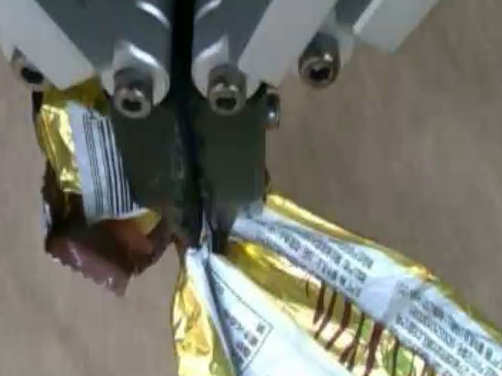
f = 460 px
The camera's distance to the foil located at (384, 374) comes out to 12.4cm.
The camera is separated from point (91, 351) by 36.4cm.
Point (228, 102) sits 9.6cm from the camera.
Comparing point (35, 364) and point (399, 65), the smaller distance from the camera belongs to point (399, 65).
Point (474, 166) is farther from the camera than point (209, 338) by 10.6cm.
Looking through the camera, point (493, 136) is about 22.3cm away.
